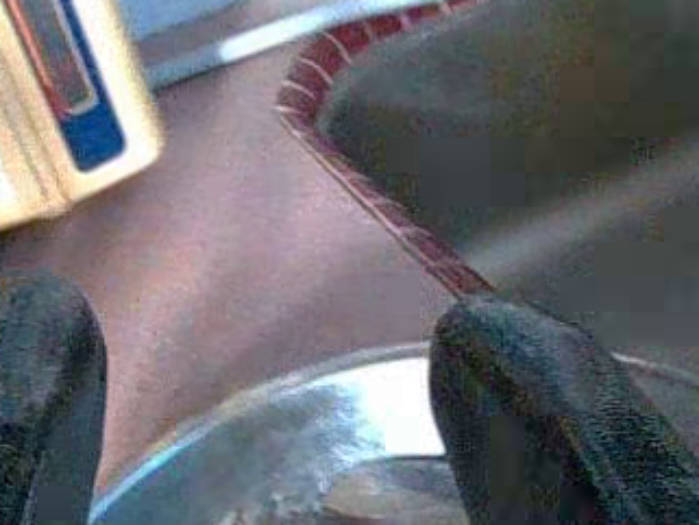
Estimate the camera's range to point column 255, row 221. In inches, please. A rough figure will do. Seen from the camera, point column 255, row 221 lies at a depth of 11 in.
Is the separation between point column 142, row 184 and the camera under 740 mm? Yep.
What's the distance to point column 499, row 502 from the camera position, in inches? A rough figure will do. In camera coordinates, point column 499, row 502 has a depth of 4 in.
